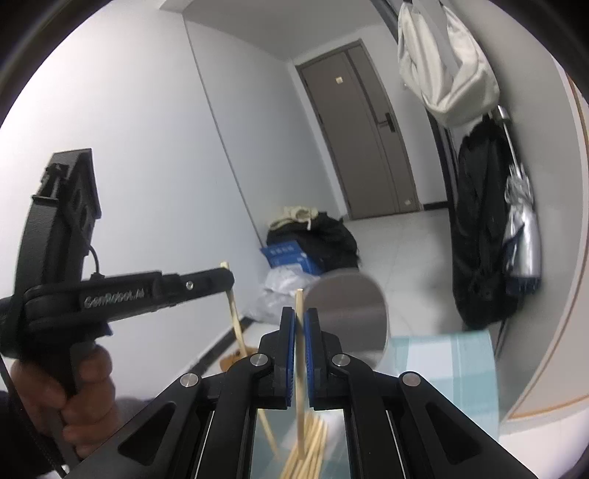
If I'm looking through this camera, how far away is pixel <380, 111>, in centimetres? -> I'd estimate 187.7 centimetres.
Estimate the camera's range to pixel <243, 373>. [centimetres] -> About 6.9 centimetres from the camera.
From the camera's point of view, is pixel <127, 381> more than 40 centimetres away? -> yes
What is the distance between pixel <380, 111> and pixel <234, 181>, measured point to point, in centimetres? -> It comes to 168.1 centimetres.
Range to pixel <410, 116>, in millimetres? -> Its depth is about 1749 millimetres.
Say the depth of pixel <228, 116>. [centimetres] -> The depth is 129.1 centimetres.
